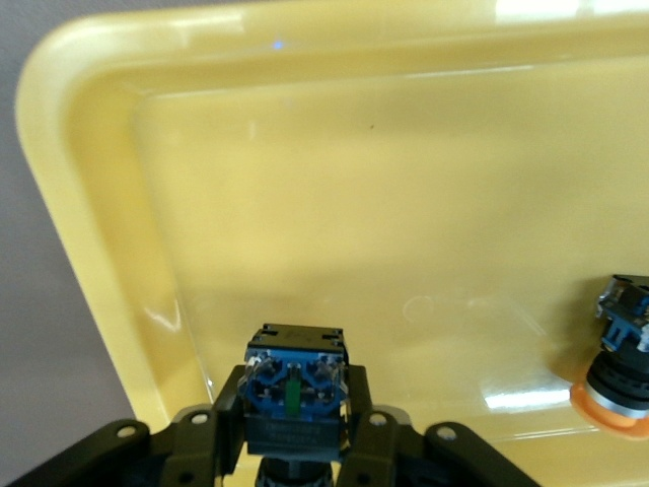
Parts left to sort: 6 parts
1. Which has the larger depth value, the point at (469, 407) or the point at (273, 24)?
The point at (469, 407).
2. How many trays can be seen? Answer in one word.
One
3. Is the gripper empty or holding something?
The gripper is holding a black and blue part between its fingers.
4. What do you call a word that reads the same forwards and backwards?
A word that reads the same both ways is called a palindrome.
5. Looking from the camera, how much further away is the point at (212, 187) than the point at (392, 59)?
~2.1 centimetres.
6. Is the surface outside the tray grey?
Yes, it's grey.
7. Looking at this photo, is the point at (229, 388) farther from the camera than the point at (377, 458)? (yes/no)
Yes.
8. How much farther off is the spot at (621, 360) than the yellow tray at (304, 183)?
~2.7 centimetres.
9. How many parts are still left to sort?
6 parts
